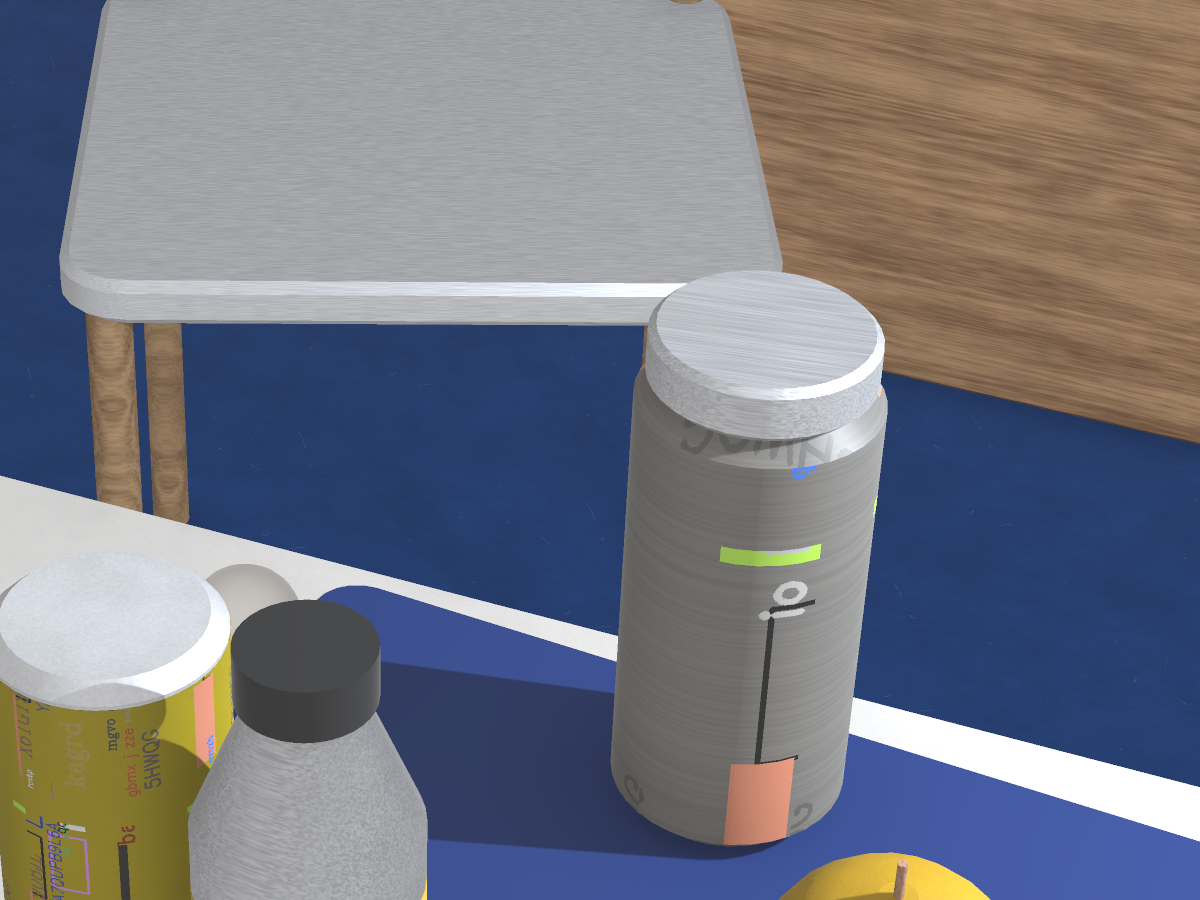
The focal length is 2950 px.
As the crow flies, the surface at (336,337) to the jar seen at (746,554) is 1.87 m.
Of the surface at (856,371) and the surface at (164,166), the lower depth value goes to the surface at (856,371).
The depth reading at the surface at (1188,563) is 2.34 m.
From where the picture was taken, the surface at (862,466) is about 0.71 m away.
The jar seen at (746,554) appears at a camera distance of 0.72 m.
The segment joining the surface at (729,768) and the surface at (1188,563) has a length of 1.65 m.
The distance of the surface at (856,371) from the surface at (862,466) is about 0.03 m.
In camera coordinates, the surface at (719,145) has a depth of 1.92 m.
